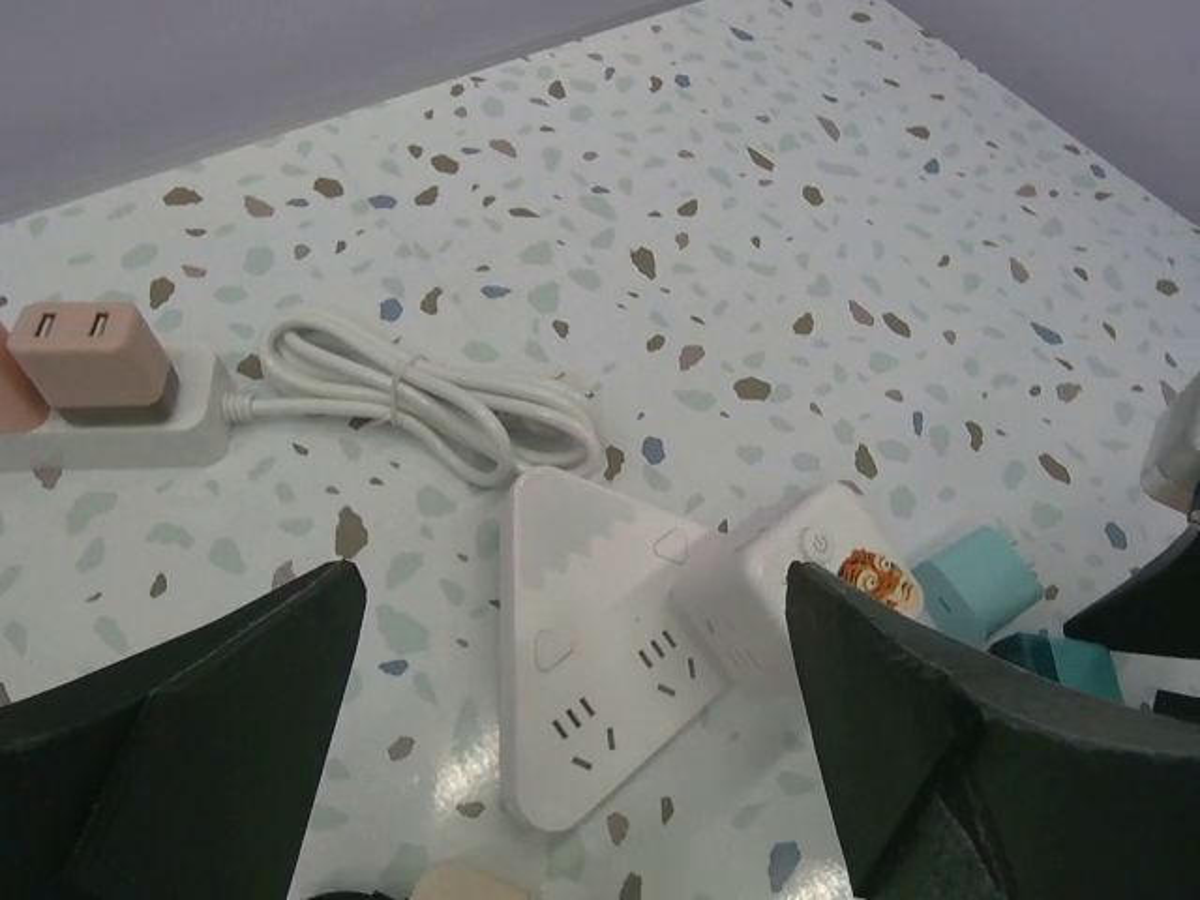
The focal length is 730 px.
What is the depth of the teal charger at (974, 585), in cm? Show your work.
True span ≈ 4.0 cm
Endpoints: (946, 548), (1004, 624)
Span in pixels = √((1004 - 946)² + (624 - 548)²) = 96 px
Depth = focal length · true span / span in pixels = 730 · 4.0 / 96 = 30.4 cm
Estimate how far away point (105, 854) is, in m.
0.071
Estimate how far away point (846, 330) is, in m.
0.431
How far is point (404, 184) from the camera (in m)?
0.434
